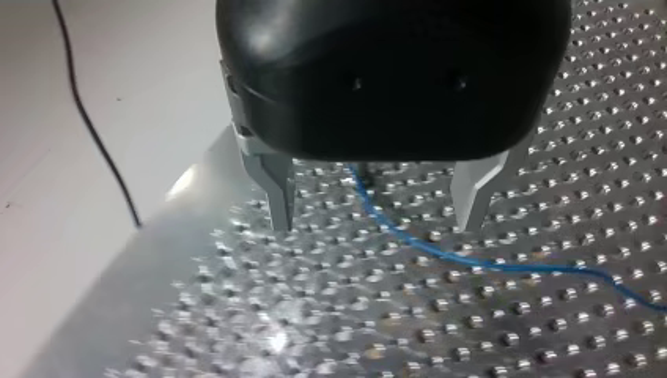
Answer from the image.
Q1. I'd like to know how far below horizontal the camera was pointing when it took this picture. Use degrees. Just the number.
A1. 55

